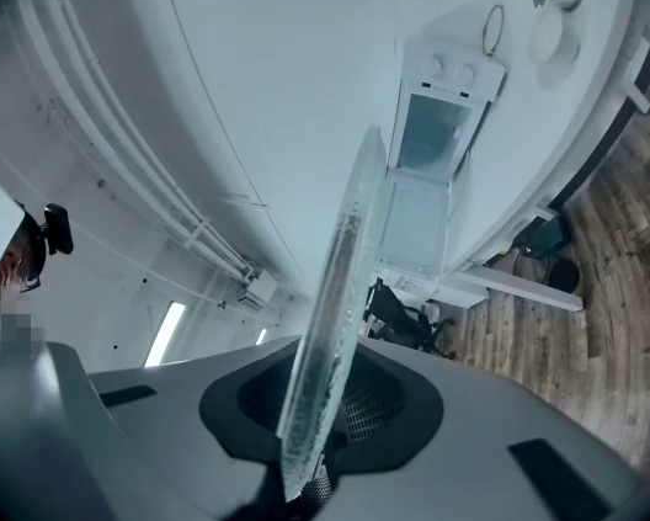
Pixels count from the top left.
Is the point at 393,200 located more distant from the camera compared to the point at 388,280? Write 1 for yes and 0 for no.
0
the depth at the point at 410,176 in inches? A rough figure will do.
about 24in
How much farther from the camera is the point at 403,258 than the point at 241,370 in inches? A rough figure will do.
about 18in
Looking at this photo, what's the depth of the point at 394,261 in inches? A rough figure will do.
about 21in
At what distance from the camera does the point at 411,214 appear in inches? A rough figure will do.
about 22in
